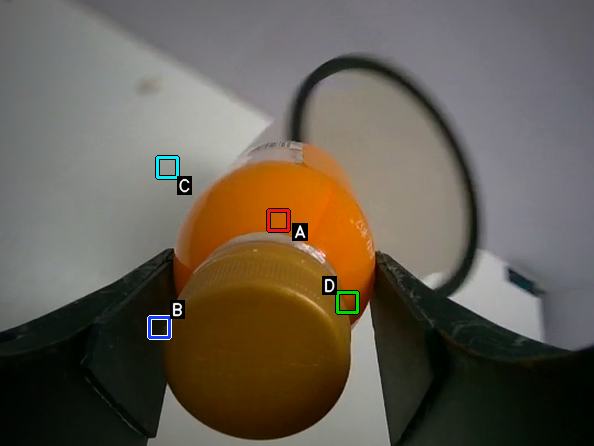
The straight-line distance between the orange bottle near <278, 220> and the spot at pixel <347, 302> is 1.2 inches.
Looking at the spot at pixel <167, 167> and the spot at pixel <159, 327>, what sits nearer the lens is the spot at pixel <159, 327>.
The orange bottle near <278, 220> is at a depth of 4.5 inches.
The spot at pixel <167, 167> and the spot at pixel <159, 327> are 15.4 inches apart.
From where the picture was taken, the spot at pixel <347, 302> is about 4.8 inches away.
